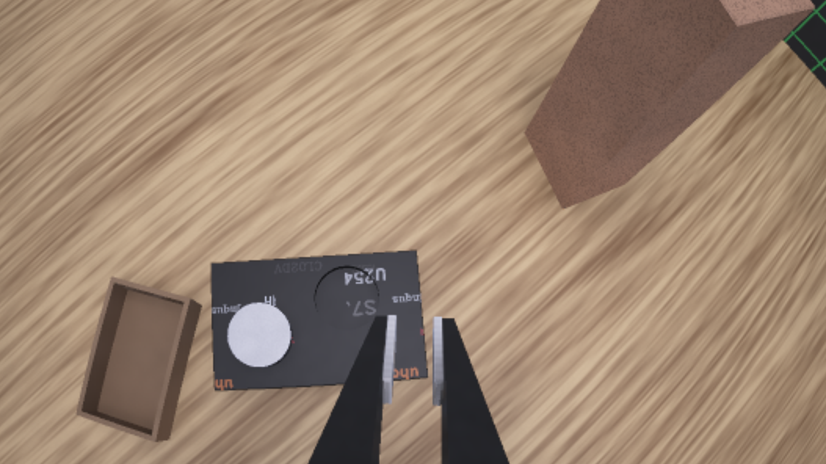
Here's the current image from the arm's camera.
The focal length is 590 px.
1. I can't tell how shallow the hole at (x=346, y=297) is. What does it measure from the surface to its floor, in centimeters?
0.5 cm
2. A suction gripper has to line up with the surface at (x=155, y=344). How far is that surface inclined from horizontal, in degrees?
0°
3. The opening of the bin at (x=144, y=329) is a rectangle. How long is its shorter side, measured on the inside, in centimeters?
3.9 cm
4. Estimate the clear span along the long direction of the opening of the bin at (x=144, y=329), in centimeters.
6.5 cm
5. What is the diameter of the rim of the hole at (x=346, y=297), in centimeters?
3.2 cm
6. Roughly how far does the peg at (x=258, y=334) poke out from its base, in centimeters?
0.8 cm
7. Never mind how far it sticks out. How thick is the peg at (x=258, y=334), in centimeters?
3.0 cm
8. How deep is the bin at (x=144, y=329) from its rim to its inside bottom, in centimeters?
1.8 cm
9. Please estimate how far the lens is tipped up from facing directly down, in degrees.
17°
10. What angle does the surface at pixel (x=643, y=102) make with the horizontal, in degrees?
90°
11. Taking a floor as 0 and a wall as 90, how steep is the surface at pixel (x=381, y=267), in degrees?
0°
